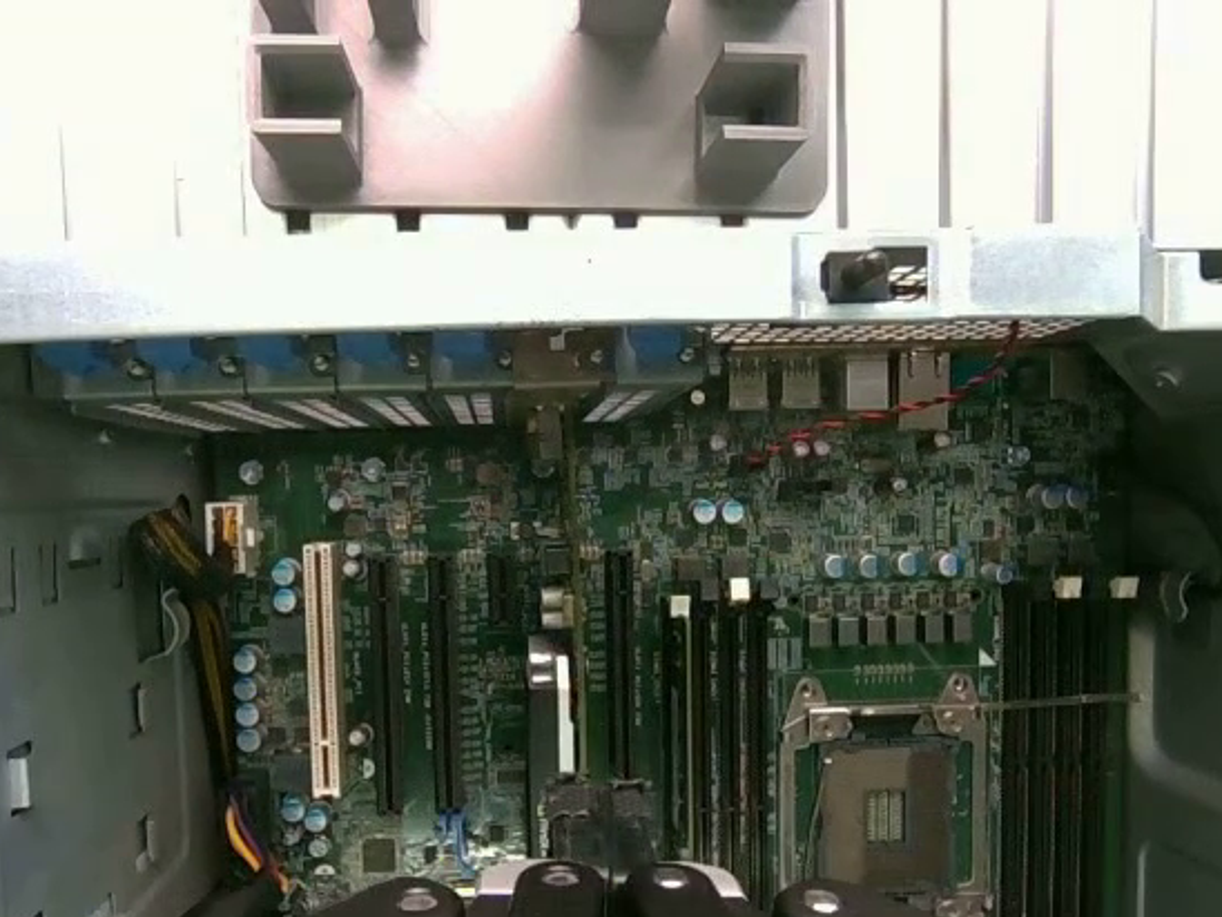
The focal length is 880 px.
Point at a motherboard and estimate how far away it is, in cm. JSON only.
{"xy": [728, 603], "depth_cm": 30.3}
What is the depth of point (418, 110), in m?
0.31
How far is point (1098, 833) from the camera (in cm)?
31.8
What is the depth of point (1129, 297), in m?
0.16
